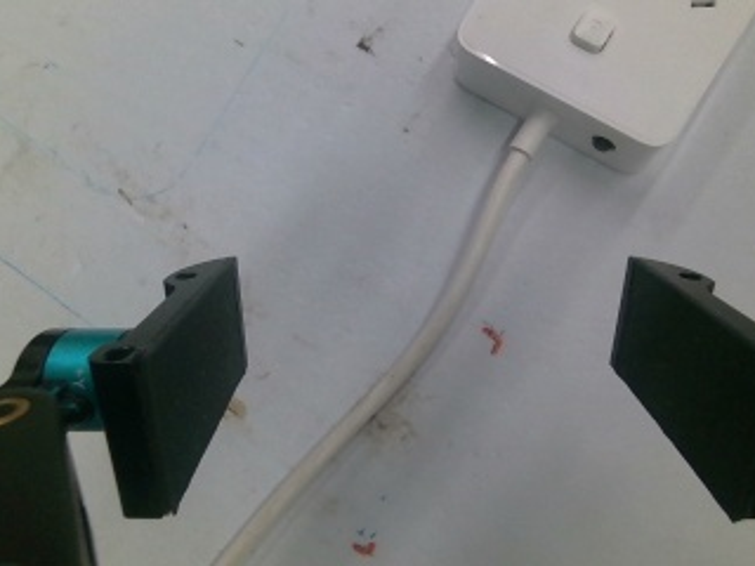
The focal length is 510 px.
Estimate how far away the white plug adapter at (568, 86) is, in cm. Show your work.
Physical size ≈ 8.6 cm
Edge pixels: (463, 86), (708, 86)
Size in the image = 708 − 463 = 245 px
Distance = focal length × physical size ÷ size in the image = 510 × 8.6 ÷ 245 = 17.9 cm
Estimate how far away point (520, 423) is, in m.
0.197
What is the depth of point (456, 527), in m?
0.196
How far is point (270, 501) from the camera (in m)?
0.207
